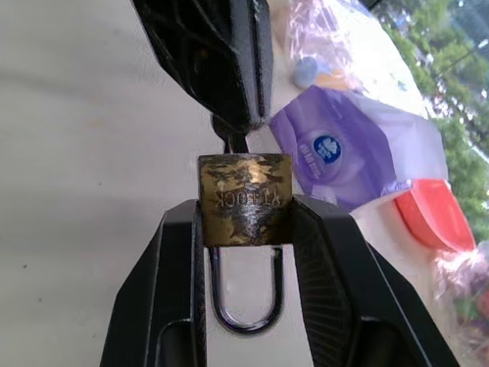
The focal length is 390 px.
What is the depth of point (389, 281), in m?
0.065
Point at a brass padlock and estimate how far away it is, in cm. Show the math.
Pixel: (244, 186)
Endpoints: (244, 154), (247, 245)
Size in the image = sqrt((247 - 244)**2 + (245 - 154)**2) = 91 px
Actual size ~ 2.3 cm
Depth = focal length * actual size / size in the image = 390 * 2.3 / 91 = 9.9 cm
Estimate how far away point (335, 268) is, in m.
0.067
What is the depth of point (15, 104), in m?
0.205
